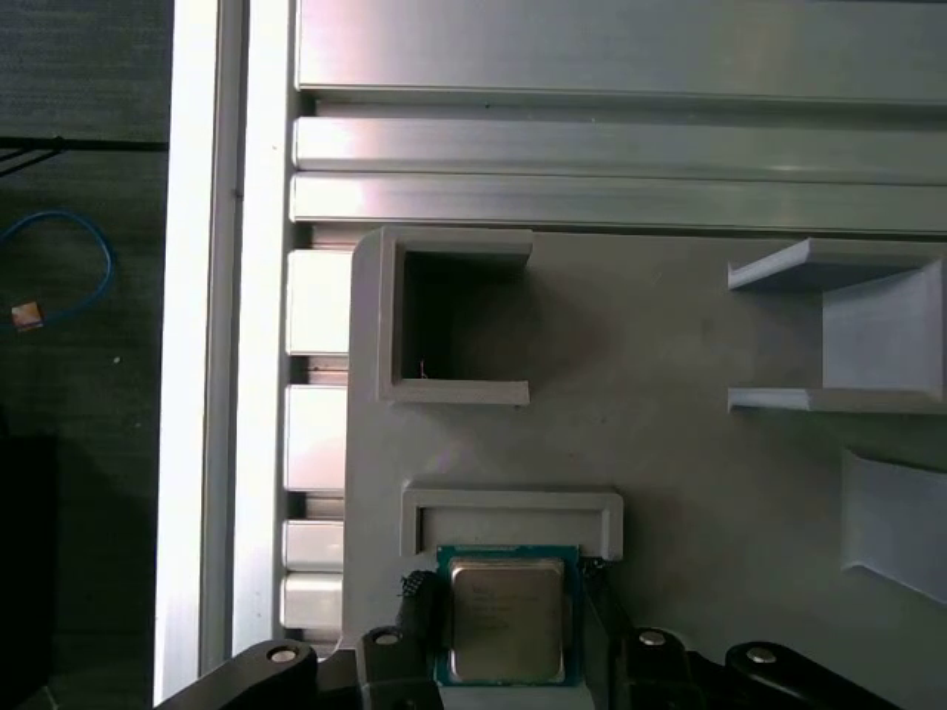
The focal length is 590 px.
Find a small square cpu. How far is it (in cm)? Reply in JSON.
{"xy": [514, 595], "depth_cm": 15.1}
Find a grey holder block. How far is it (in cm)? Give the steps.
Location: (432, 266)
Edges: (451, 403), (454, 230)
Apparent size = √((454 − 451)² + (403 − 230)²) = 173 px
Physical size ≈ 3.9 cm
Depth = focal length × physical size / apparent size = 590 × 3.9 / 173 = 13.3 cm
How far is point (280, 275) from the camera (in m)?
0.175
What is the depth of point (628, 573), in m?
0.165
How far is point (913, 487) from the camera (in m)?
0.143
